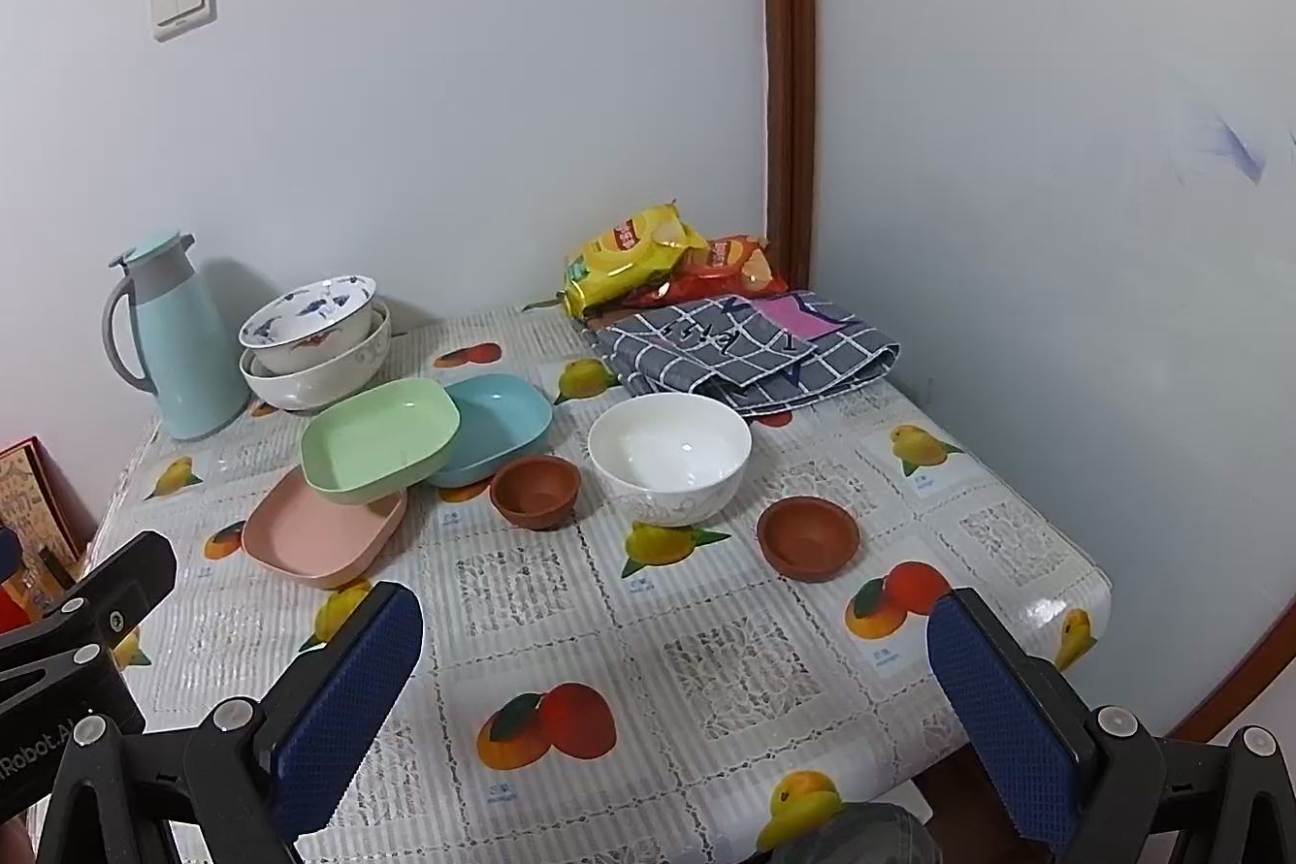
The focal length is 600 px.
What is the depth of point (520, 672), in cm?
34.0
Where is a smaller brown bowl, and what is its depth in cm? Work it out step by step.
Pixel: (806, 538)
Endpoints: (758, 539), (858, 539)
Span in pixels = 858 − 758 = 100 px
Real span ≈ 7.1 cm
Depth = focal length × real span ÷ span in pixels = 600 × 7.1 ÷ 100 = 42.6 cm
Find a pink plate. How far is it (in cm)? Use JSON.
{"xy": [300, 534], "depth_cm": 43.1}
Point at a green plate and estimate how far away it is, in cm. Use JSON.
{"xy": [385, 437], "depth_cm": 48.6}
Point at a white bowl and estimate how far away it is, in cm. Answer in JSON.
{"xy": [671, 455], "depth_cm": 48.0}
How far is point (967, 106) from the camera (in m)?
0.514
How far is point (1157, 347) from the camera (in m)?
0.388
